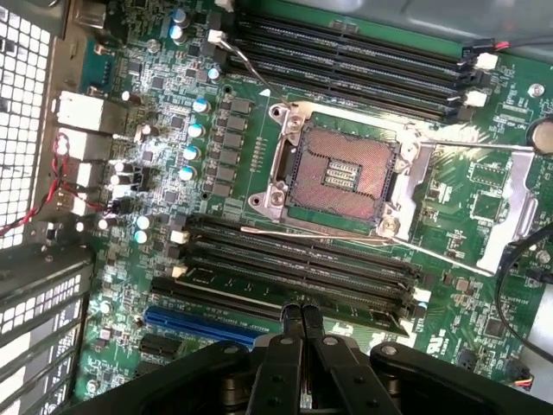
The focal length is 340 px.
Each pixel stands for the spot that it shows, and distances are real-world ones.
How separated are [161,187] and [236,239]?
2.29 inches

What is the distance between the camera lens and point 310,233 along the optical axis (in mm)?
214

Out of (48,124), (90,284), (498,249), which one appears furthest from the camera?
(90,284)

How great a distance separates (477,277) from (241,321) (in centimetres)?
15.4

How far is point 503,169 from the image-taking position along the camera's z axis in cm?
20.5

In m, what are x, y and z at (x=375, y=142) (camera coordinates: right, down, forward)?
(0.060, -0.042, 0.205)

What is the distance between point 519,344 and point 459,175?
117 millimetres

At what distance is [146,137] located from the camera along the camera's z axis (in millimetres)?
213

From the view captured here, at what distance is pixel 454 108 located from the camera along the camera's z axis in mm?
197

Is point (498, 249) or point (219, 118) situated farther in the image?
point (219, 118)

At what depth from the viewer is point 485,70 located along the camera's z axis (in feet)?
0.61

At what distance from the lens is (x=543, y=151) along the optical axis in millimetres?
198

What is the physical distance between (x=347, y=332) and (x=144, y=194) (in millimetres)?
159

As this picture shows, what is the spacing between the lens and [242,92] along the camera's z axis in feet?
0.68

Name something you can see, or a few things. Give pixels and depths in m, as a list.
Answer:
- ram (286,290): 0.212 m
- socket (341,169): 0.209 m

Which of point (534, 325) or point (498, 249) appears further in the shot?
point (534, 325)

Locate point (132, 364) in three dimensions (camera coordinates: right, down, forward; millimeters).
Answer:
(-98, 105, 232)

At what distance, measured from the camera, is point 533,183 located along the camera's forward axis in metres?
0.20
